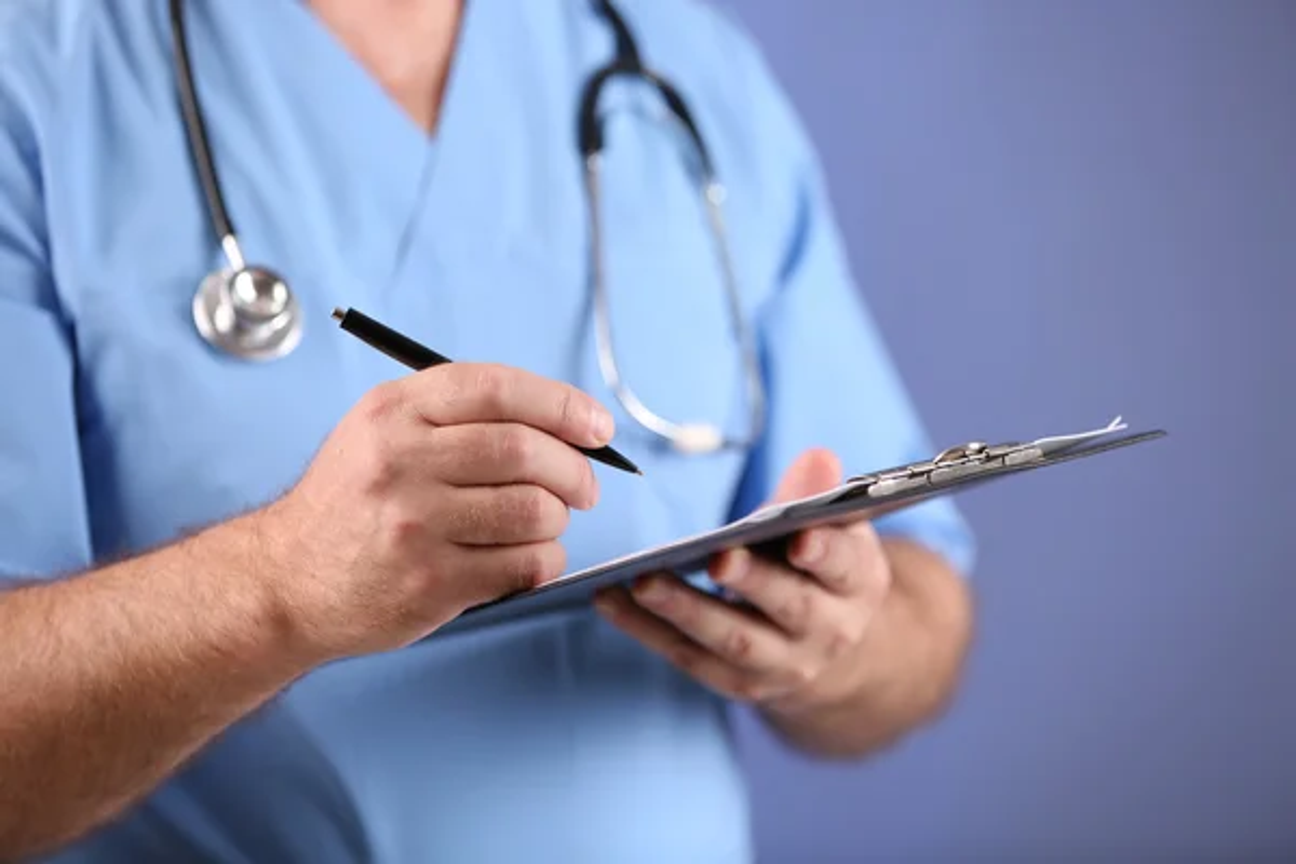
gripper aperture needed for the stethoscope chest piece? (in millimeters)
=> 49 mm
Distance from camera: which is greater, the stethoscope chest piece or the black pen at (433, 359)?
=> The stethoscope chest piece
Camera distance of the clipboard? (in millimeters)
=> 797 mm
In the real world, how long is the clipboard? (in millimeters)
=> 278 mm
